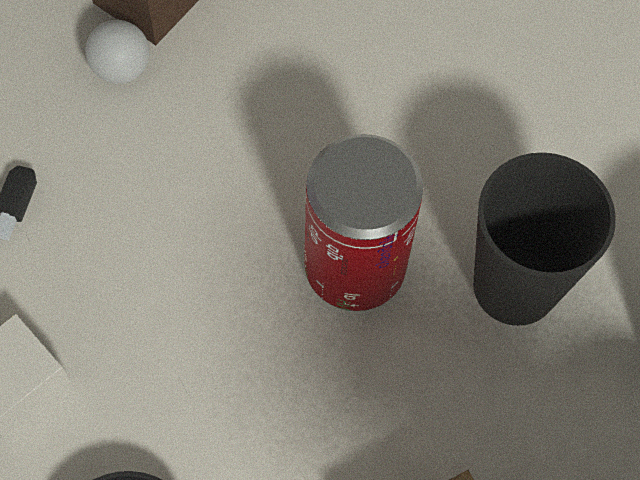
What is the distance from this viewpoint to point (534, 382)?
0.80 meters

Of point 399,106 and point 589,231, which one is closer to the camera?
point 589,231

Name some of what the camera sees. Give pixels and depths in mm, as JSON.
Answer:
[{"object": "can", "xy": [360, 220], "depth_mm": 708}]

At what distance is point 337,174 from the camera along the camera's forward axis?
719 millimetres

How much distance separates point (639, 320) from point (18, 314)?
396 mm

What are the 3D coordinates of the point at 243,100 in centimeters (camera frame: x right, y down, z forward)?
(-5.2, -9.6, 87.6)

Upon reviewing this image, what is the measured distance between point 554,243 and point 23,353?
0.34 m

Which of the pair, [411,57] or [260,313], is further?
[411,57]

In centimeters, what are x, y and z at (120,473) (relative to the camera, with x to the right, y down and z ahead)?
(-11.5, 13.5, 73.8)

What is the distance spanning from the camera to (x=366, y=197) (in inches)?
28.08

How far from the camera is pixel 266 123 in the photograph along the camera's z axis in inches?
34.23

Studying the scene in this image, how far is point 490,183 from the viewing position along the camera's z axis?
2.397 ft

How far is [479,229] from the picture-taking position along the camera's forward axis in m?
0.73

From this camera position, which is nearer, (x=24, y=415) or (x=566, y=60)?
(x=24, y=415)

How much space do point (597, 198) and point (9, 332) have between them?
0.36m

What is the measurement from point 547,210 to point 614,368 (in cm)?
11.1

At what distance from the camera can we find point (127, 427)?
0.78 meters

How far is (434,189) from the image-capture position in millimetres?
852
